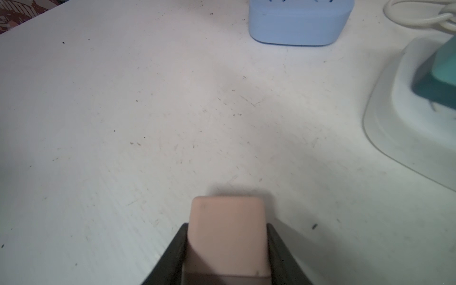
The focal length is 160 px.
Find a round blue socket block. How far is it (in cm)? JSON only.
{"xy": [284, 22], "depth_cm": 15.2}
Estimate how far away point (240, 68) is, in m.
0.162
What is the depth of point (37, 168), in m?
0.134
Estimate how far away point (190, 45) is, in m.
0.184
